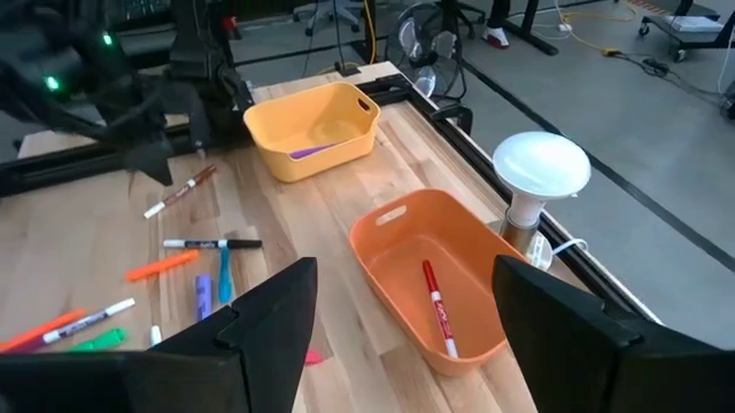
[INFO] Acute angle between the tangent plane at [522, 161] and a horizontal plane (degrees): 16
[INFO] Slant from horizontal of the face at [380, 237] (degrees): 83
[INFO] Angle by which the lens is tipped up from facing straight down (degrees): 45
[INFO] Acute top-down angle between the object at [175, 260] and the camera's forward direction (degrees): 66
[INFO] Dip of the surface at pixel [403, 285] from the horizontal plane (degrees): 1
